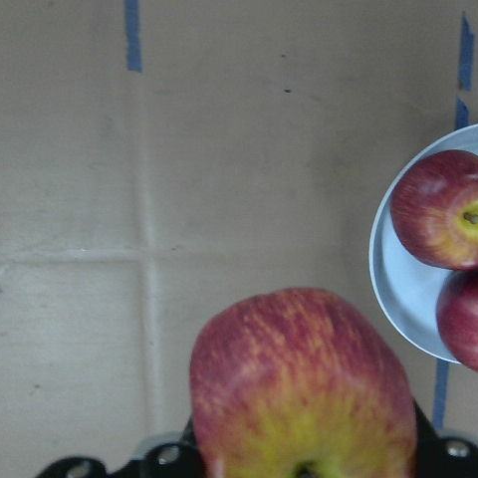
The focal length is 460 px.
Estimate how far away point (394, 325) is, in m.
0.346
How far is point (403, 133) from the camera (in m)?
0.338
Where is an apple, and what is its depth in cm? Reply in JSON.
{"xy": [300, 390], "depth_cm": 10.9}
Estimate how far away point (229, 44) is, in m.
0.323
